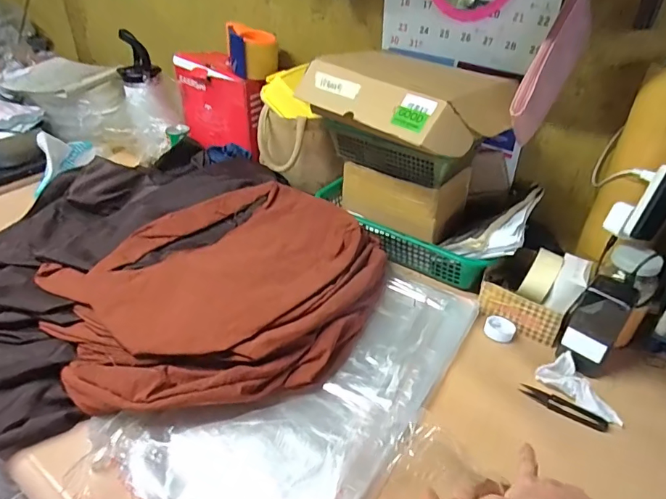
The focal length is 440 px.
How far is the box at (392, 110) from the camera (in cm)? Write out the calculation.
Opposite edges: (301, 78), (510, 125)
Physical span ≈ 33.5 cm
Apparent span = √((510 - 301)² + (125 - 78)²) = 214 px
Distance = focal length × physical span / apparent span = 440 × 33.5 / 214 = 68.9 cm
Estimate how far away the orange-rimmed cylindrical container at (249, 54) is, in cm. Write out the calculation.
Opposite edges: (245, 25), (245, 79)
Physical span ≈ 12.0 cm
Apparent span = 79 - 25 = 54 px
Distance = focal length × physical span / apparent span = 440 × 12.0 / 54 = 97.8 cm
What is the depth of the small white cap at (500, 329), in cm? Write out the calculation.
Opposite edges: (484, 323), (514, 335)
Physical span ≈ 4.8 cm
Apparent span = √((514 - 484)² + (335 - 323)²) = 32 px
Distance = focal length × physical span / apparent span = 440 × 4.8 / 32 = 66.0 cm
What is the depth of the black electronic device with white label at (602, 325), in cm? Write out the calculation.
Opposite edges: (626, 280), (578, 371)
Physical span ≈ 13.4 cm
Apparent span = √((626 - 578)² + (371 - 280)²) = 103 px
Distance = focal length × physical span / apparent span = 440 × 13.4 / 103 = 57.2 cm
